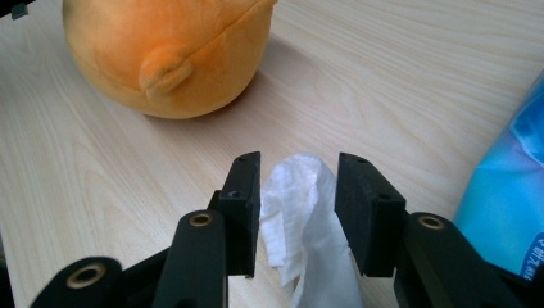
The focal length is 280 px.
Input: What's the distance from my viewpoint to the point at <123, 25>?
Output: 6 inches
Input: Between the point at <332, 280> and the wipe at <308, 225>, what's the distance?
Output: 1 inch
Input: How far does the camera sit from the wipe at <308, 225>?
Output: 5 inches
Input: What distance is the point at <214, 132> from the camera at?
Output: 8 inches
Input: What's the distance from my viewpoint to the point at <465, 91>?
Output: 7 inches
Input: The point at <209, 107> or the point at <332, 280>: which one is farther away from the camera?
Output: the point at <209, 107>
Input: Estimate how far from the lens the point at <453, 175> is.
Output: 6 inches
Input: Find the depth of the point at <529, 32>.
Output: 8 inches
